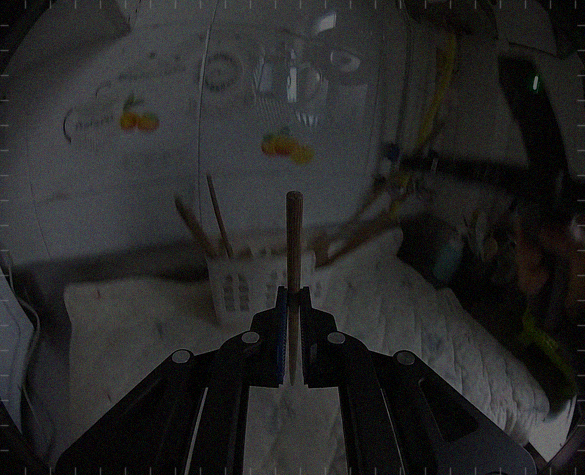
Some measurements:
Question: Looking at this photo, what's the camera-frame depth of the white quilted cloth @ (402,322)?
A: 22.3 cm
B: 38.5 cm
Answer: B

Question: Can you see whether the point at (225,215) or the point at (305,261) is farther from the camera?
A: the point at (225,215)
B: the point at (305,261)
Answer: A

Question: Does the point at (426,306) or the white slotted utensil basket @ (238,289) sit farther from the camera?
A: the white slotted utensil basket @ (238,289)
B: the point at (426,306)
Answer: B

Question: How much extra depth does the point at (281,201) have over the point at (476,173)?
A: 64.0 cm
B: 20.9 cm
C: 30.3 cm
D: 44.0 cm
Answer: C

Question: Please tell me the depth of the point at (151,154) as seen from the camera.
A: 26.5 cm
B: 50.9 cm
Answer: A

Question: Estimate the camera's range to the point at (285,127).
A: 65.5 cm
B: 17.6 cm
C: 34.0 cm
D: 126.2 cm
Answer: C

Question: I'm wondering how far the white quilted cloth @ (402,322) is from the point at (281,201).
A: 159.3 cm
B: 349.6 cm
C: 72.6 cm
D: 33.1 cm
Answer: D

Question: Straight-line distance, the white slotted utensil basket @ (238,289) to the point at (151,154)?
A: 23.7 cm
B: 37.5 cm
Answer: A

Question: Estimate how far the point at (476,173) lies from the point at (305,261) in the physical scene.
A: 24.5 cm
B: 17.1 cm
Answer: A

